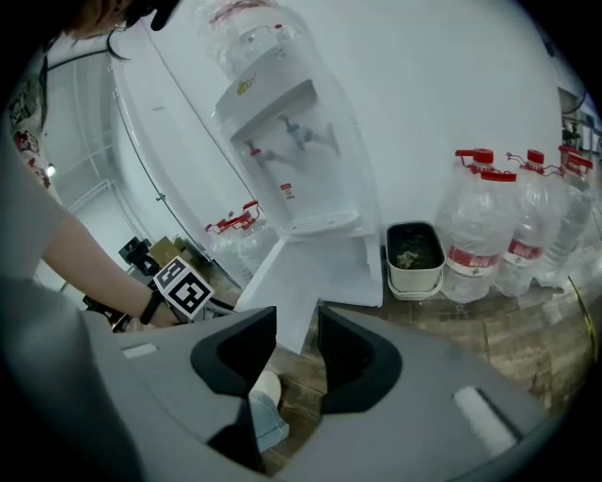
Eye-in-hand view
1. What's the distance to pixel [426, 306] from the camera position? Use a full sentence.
The distance between the lens and pixel [426, 306] is 41.7 cm.
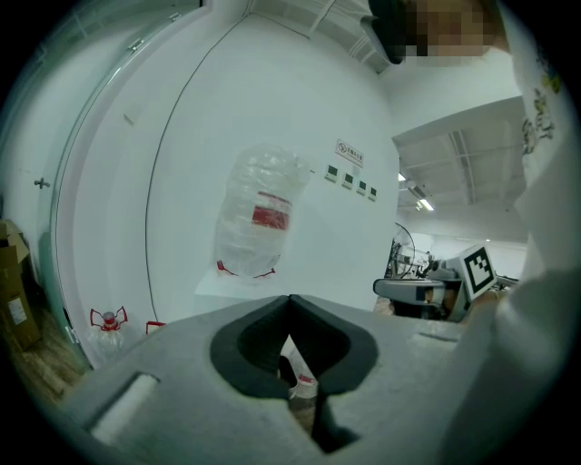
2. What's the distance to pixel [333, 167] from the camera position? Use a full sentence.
The distance between the lens and pixel [333, 167] is 79.1 cm.
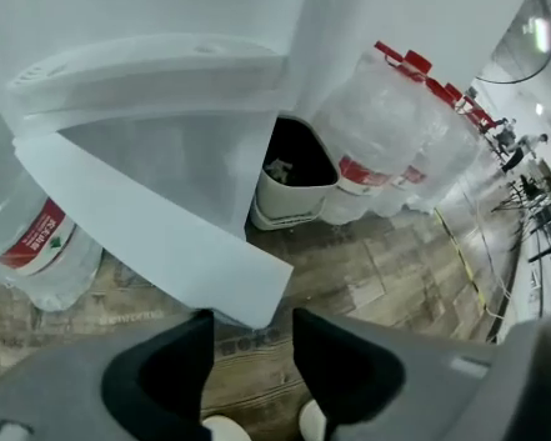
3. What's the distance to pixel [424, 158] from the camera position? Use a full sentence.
The distance between the lens and pixel [424, 158] is 49.3 cm.
